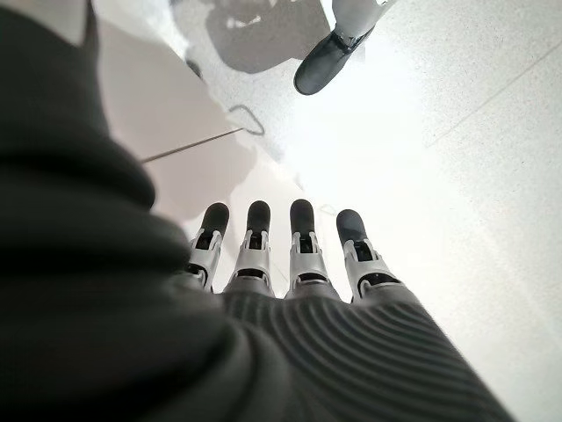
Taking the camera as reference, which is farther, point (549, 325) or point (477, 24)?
point (549, 325)

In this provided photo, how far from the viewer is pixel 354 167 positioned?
1.907 feet

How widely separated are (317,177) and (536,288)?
606 millimetres

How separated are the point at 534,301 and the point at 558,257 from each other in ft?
0.41

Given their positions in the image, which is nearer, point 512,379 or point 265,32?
point 265,32

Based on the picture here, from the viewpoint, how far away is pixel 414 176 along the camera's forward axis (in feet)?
1.88

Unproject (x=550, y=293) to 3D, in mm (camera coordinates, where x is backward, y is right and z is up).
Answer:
(-619, 716, -197)

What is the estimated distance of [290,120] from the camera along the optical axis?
560 mm

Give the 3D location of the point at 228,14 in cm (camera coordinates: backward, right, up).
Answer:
(-50.2, -5.6, 38.1)

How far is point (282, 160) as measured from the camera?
1.934 feet

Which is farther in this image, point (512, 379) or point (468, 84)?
point (512, 379)

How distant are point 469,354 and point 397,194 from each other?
0.51 meters

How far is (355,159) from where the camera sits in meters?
0.57

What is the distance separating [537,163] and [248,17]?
65.9 centimetres

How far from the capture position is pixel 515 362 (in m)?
0.68

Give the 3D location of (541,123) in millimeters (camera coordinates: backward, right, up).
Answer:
(-504, 564, 178)

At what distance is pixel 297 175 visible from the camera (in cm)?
59.9

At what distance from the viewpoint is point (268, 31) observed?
0.51 m

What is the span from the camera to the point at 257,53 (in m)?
0.52

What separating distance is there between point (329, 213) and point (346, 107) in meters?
0.23

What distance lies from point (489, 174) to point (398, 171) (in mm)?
186
